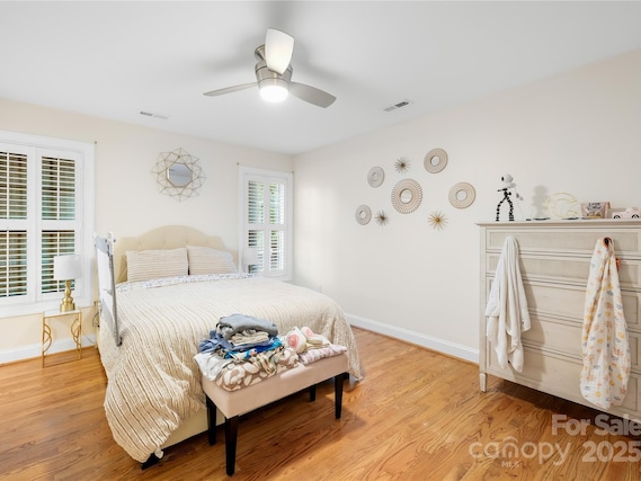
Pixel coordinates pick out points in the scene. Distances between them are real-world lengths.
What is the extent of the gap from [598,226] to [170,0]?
2836mm

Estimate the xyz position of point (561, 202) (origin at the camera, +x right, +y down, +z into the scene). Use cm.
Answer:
(189, -30, 256)

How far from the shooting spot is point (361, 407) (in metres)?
2.28

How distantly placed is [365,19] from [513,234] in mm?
1786

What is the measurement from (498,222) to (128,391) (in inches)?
105

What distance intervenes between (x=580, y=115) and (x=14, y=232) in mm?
4996

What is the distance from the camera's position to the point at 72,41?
1.97 m

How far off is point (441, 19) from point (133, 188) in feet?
11.1

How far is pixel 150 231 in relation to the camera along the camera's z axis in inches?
144

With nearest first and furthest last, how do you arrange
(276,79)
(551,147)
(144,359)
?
(144,359) < (276,79) < (551,147)

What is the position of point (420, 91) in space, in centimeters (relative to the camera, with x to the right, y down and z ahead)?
(88, -132, 283)

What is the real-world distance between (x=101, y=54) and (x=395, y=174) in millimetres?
2913

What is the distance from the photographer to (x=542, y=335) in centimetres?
228

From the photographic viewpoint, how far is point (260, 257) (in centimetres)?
472

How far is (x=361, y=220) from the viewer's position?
4101mm

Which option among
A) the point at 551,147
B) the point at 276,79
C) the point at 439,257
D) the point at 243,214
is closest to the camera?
the point at 276,79

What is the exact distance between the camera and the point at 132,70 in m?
2.34

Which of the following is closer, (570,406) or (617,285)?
(617,285)

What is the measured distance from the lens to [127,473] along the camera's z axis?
1601mm

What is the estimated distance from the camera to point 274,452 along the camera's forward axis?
71.0 inches

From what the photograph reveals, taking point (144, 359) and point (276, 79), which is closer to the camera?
point (144, 359)

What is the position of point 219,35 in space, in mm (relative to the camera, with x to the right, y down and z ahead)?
(-644, -1294, 1956)
